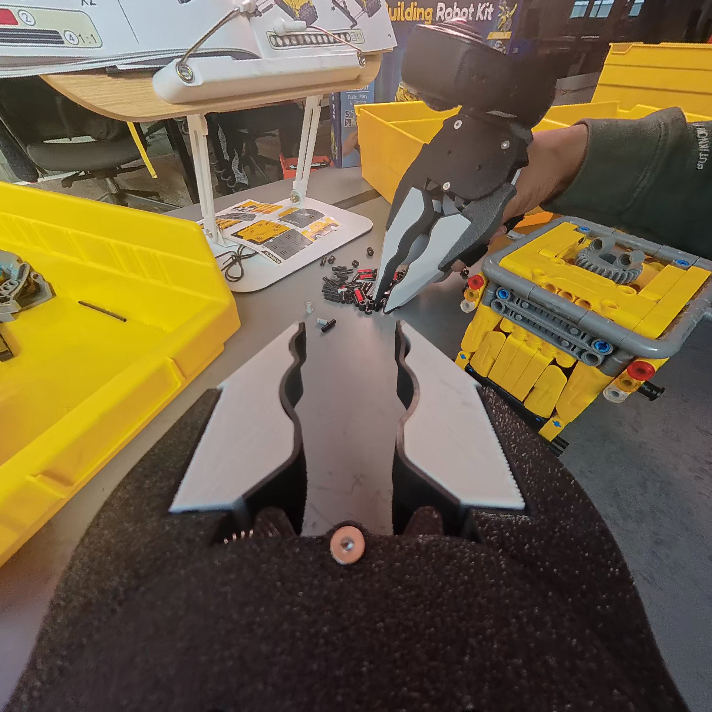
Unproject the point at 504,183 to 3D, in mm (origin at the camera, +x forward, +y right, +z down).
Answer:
(209, 104, -121)

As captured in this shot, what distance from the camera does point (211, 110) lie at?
233 millimetres

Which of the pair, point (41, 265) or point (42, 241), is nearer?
point (42, 241)

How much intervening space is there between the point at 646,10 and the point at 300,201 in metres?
3.59

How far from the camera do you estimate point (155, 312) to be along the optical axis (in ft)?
0.84

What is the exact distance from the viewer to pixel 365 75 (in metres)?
0.33

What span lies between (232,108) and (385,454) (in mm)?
299

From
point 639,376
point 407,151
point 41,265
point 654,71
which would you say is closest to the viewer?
point 639,376

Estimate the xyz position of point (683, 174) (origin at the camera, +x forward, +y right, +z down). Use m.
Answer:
(0.221, 0.242, -0.134)

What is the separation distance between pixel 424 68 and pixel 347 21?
22.9 centimetres

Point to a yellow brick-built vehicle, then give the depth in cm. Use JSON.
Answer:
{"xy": [577, 327], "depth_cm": 13.3}

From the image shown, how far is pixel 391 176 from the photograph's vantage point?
0.43 m

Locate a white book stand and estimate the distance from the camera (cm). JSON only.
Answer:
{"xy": [269, 269], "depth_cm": 33.3}

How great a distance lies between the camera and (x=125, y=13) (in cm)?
17.9

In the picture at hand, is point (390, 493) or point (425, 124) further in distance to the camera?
point (425, 124)

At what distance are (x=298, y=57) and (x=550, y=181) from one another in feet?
0.76

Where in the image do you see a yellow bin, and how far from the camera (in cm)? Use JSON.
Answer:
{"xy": [96, 327], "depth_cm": 26.8}

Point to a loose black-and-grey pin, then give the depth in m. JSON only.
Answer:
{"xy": [325, 323], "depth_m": 0.274}

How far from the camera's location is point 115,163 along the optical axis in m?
1.60

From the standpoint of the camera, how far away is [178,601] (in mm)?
45

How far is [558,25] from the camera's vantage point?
3470 mm
